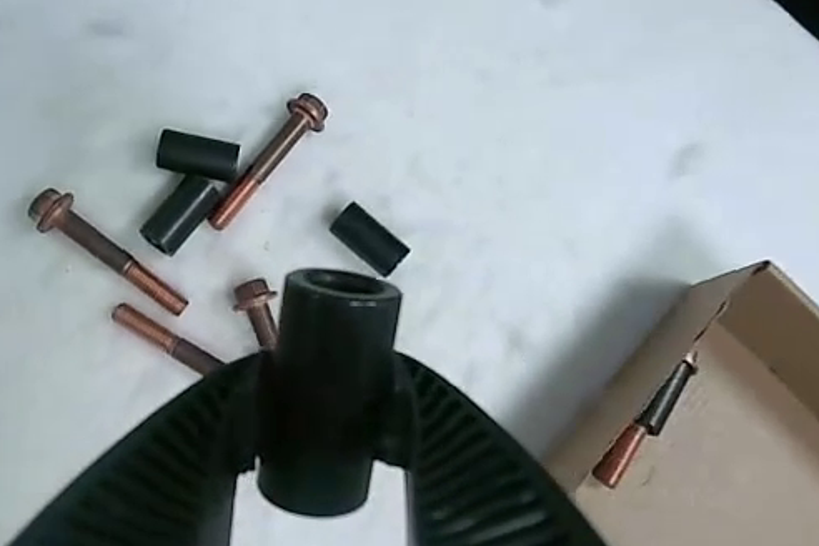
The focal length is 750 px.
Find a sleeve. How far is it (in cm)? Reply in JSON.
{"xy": [333, 355], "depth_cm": 11.0}
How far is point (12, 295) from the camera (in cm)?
30.1
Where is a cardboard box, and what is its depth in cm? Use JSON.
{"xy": [784, 495], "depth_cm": 34.0}
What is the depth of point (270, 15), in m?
0.349
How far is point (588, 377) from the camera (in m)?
0.336
